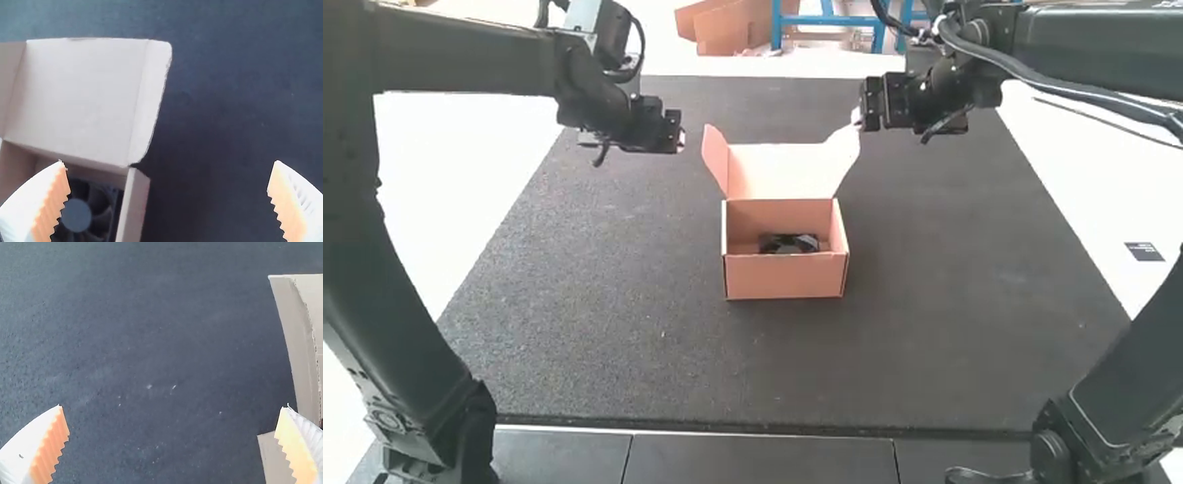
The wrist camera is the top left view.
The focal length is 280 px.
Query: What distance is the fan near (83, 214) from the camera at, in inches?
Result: It's about 11.5 inches away.
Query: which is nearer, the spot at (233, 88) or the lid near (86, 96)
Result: The lid near (86, 96), it seems.
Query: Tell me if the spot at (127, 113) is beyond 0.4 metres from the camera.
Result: no
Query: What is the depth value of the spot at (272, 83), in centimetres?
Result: It's 36.1 centimetres away.
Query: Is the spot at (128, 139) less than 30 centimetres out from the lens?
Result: yes
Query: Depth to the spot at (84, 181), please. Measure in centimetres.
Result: Estimated at 31.8 centimetres.
